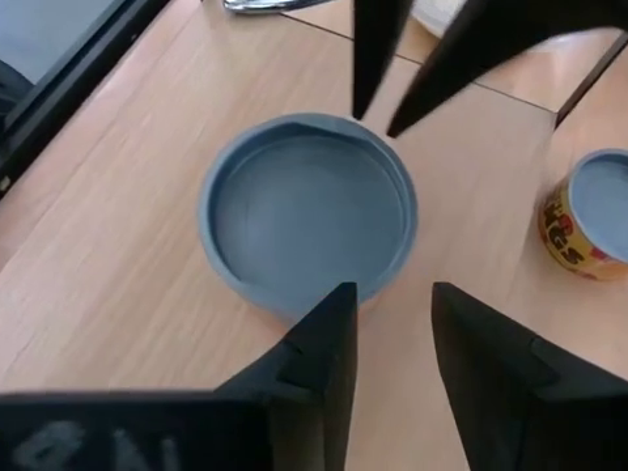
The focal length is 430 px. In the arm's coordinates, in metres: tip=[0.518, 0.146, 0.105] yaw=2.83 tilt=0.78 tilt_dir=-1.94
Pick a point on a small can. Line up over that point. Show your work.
Small can: at (614, 217)
Spot straight below the gripper: (376, 348)
Offset right in the image ≈ 0.128 m
Offset up in the image ≈ 0.071 m
Image right, in the arm's axes = (cos(yaw), sin(yaw)) = (cos(2.83), sin(2.83)) = (-0.952, 0.307)
Image up, in the arm's axes = (-sin(yaw), cos(yaw)) = (-0.307, -0.952)
Move = offset right × image right + offset up × image up = 0.128 × (-0.952, 0.307) + 0.071 × (-0.307, -0.952) = (-0.144, -0.028) m
New position = tip + move = (0.518, 0.146) + (-0.144, -0.028) = (0.374, 0.118) m
Length of the move = √((-0.144)² + (-0.028)²) = 0.147 m
Lined up before the move (within 0.02 m)? 0.147 ≥ 0.02, so no
